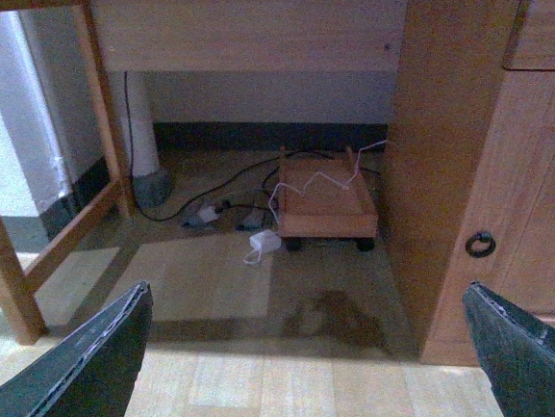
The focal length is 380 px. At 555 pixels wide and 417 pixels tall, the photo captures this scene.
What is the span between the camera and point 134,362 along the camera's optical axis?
0.089 metres

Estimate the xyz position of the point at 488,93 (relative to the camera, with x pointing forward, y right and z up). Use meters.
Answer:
(0.477, 0.262, 0.143)

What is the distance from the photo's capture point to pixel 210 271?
926 millimetres

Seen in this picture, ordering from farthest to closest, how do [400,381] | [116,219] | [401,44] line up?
[116,219], [401,44], [400,381]

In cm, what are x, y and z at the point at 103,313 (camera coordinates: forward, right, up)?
(8.5, -3.9, -2.3)

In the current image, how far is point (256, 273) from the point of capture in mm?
920

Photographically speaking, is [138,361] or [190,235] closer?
[138,361]

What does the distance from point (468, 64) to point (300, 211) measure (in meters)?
0.595

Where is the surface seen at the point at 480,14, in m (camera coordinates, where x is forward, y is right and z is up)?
(0.499, 0.264, 0.252)

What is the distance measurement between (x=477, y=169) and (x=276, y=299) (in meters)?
0.503

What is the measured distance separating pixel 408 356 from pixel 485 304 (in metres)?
0.706

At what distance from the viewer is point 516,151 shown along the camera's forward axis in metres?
0.487

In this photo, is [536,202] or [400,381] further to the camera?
[400,381]

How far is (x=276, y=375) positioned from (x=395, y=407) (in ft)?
0.685

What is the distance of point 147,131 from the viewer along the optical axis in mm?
1157

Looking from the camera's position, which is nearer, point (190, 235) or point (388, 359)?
point (388, 359)

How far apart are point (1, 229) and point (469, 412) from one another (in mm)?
855

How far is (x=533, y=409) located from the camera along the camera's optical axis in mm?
78

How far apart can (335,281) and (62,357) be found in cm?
85.6

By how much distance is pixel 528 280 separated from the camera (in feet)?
1.934

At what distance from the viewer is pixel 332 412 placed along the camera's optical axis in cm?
62.7

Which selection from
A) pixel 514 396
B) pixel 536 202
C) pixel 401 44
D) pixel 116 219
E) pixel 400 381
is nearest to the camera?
pixel 514 396

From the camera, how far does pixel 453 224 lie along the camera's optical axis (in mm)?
575
